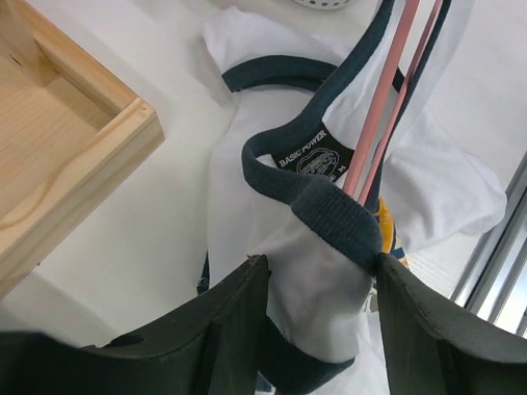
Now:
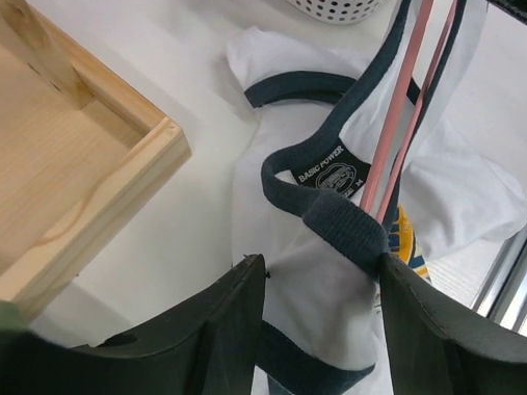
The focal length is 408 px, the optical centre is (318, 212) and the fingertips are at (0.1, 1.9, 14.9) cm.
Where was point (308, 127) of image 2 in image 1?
[288, 113]
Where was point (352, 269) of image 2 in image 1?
[340, 260]
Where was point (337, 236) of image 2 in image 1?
[324, 225]
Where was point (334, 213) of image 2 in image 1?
[322, 201]
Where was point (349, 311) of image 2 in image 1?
[335, 304]
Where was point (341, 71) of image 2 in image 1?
[322, 57]
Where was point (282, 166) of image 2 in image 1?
[262, 150]
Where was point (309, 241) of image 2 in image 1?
[296, 230]
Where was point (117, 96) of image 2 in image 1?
[85, 73]
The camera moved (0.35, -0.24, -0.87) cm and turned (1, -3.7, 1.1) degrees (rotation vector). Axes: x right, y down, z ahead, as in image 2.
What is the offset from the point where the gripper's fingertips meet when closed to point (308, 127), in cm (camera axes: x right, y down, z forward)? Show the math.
Match in image 1: (288, 113)
Lens distortion: small
Without the rotation = (288, 113) rotated by (-1, 3.7, -1.1) degrees = (313, 121)
Shift in y = 121 - 127 = -6 px, too small to triangulate
Depth ≈ 33.8 cm
Right of the camera = (x - centre x) · depth / focal length = (308 - 318) · 33.8 / 408 = -0.8 cm
Down from the camera = (y - centre y) · depth / focal length = (127 - 212) · 33.8 / 408 = -7.0 cm
Offset = (right, down, depth) - fingertips = (-0.8, -7.0, 33.8) - (0.1, 1.9, 14.9) = (-0.9, -8.9, 18.9) cm
Between the fingers? no
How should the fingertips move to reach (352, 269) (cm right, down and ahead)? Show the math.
Match in image 1: (340, 260)
Lens distortion: small, but there's too little parallax to triangulate reliably
Depth ≈ 14.7 cm
Right of the camera = (x - centre x) · depth / focal length = (352 - 318) · 14.7 / 408 = 1.2 cm
Down from the camera = (y - centre y) · depth / focal length = (269 - 212) · 14.7 / 408 = 2.1 cm
Offset = (right, down, depth) - fingertips = (1.2, 2.1, 14.7) - (0.1, 1.9, 14.9) = (1.1, 0.2, -0.2) cm
Between the fingers? yes
